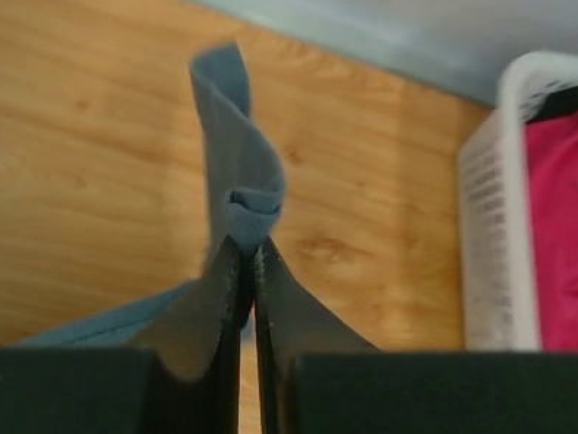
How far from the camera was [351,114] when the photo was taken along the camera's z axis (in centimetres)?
43.1

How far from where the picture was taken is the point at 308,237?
403mm

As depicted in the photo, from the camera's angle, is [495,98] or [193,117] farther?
[495,98]

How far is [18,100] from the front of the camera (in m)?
0.344

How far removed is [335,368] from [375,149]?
409 millimetres

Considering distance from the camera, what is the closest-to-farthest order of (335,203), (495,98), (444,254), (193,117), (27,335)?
(27,335)
(193,117)
(335,203)
(444,254)
(495,98)

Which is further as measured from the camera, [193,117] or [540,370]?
[193,117]

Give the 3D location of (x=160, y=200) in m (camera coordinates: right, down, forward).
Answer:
(-0.085, -0.011, 0.368)

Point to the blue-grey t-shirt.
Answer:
(239, 158)

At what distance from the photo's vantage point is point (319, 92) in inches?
16.68

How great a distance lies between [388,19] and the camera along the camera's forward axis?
42.0 centimetres

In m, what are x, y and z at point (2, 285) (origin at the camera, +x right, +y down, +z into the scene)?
(-0.169, 0.041, 0.327)

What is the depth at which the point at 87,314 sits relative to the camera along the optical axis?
342mm

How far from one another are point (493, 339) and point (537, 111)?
0.159m

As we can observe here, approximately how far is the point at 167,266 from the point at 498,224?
0.214 meters

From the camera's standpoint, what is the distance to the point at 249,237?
13.9cm

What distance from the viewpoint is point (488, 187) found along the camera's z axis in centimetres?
39.1

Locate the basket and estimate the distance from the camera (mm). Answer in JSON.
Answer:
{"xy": [492, 224], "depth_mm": 383}

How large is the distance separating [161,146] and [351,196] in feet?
0.468
